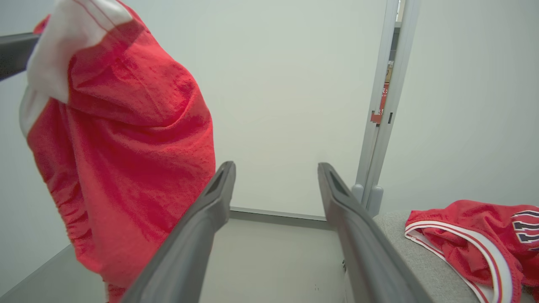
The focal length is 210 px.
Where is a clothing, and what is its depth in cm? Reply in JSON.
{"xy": [480, 235], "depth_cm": 26.4}
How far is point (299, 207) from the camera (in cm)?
80.8
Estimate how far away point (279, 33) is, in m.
0.610
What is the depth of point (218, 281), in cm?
63.5
